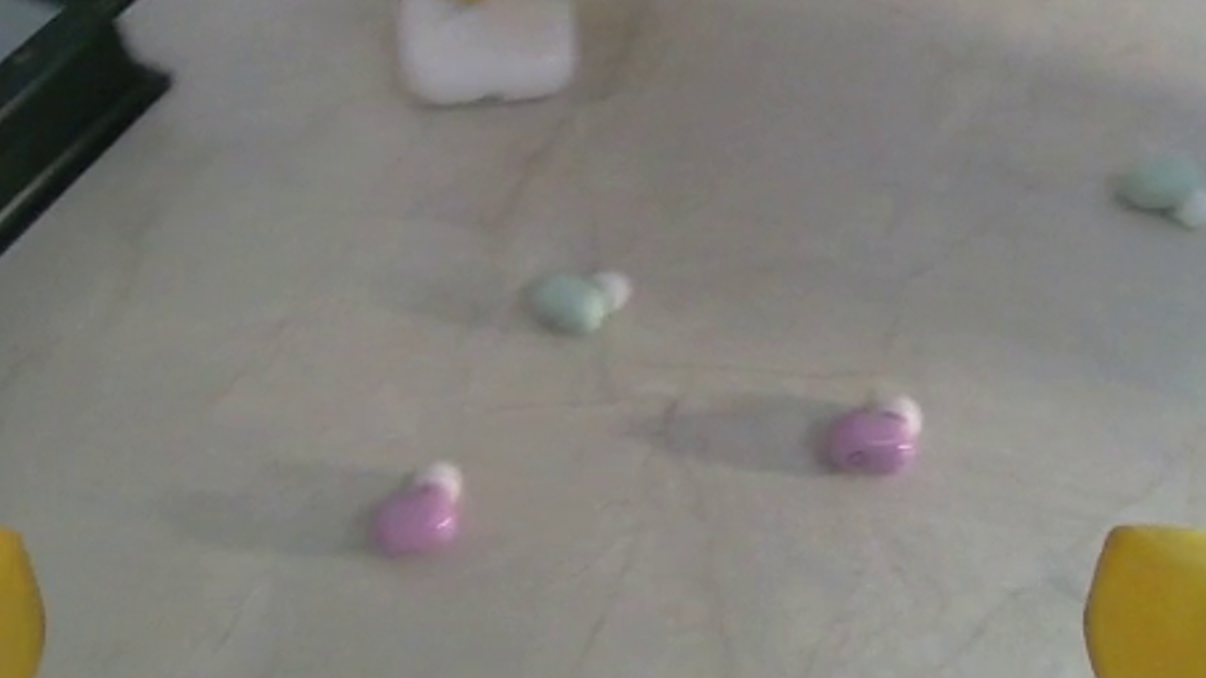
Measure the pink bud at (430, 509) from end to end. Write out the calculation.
Actual span ≈ 2.2 cm
Endpoints: (374, 509), (462, 509)
Apparent span = 462 − 374 = 88 px
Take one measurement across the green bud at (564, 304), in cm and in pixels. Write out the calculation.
Actual span ≈ 2.9 cm
Endpoints: (526, 304), (625, 304)
Apparent span = 625 − 526 = 99 px
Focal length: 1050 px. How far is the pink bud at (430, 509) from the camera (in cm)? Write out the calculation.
Depth = focal length × actual span / apparent span = 1050 × 2.2 / 88 = 26.2 cm
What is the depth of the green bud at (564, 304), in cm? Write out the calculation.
Depth = focal length × actual span / apparent span = 1050 × 2.9 / 99 = 30.8 cm
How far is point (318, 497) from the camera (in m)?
0.27
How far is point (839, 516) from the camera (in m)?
0.27
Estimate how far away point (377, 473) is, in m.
0.28
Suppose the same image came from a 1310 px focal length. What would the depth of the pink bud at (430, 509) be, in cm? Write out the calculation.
Depth = focal length × actual span / apparent span = 1310 × 2.2 / 88 = 32.8 cm
